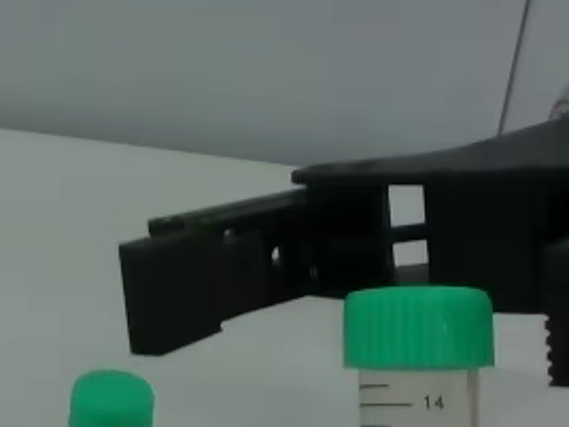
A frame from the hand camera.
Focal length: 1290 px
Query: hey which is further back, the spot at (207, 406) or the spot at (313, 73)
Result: The spot at (313, 73)
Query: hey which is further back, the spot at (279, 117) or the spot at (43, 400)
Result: The spot at (279, 117)
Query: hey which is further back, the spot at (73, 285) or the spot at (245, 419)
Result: The spot at (73, 285)
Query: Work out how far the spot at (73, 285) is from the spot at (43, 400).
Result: ~11 cm
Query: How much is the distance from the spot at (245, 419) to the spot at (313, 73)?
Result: ~32 cm
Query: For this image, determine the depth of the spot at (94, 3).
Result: ~78 cm
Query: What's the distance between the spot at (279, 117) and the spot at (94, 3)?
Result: ~13 cm
